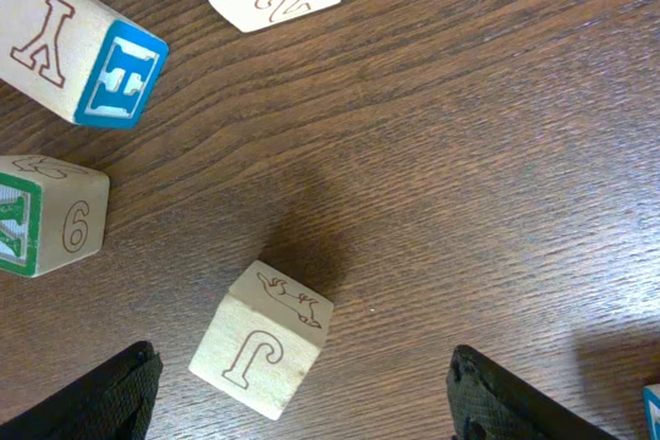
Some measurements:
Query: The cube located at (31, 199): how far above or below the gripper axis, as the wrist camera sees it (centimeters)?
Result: up by 2.9
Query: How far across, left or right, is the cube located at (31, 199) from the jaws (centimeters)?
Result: left by 7.8
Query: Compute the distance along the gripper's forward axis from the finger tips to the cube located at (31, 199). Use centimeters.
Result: 3.4
